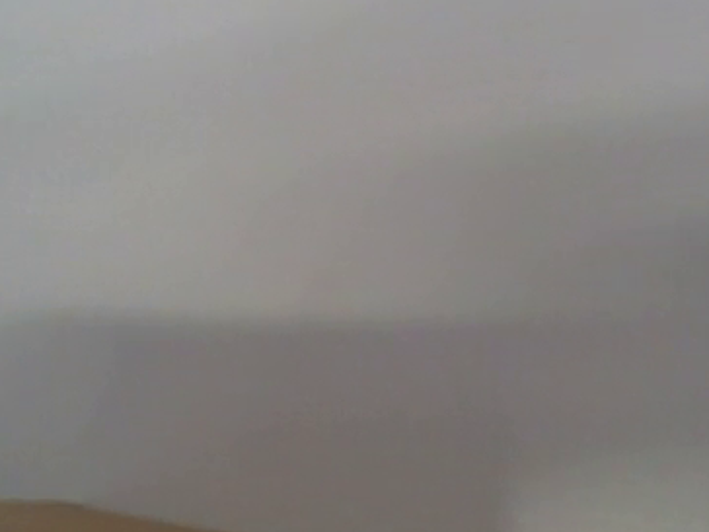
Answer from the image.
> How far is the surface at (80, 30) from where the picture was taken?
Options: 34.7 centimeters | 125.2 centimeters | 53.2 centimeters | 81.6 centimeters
34.7 centimeters
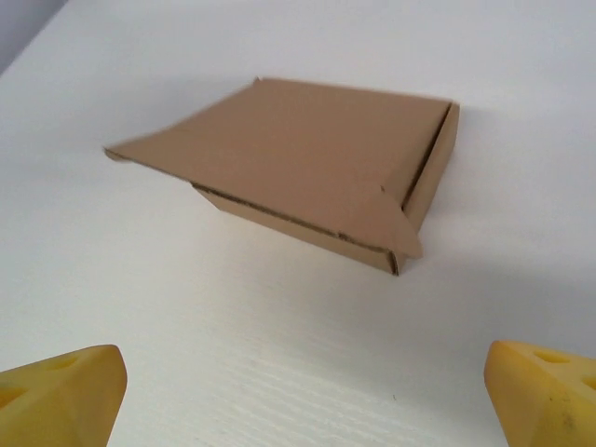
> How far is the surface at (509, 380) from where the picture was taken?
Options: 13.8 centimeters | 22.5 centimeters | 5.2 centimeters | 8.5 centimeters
8.5 centimeters
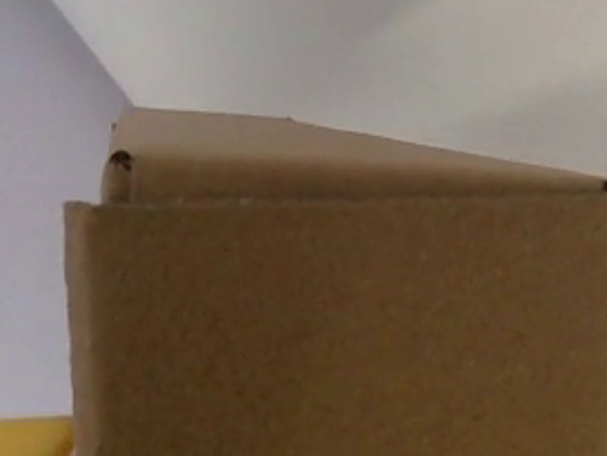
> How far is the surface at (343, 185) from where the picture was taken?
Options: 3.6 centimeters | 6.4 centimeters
6.4 centimeters
